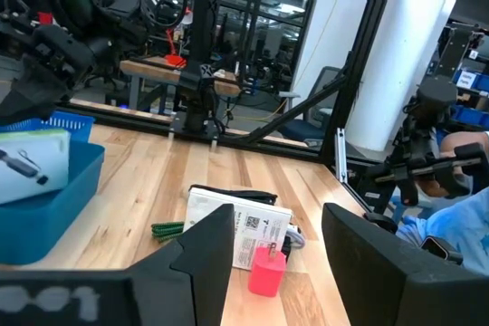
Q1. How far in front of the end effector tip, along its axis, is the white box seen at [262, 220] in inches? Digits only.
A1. 7.7

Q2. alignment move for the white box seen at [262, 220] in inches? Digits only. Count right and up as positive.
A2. [-0.1, -4.6]

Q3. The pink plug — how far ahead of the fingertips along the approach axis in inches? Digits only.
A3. 6.4

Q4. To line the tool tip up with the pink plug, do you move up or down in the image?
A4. down

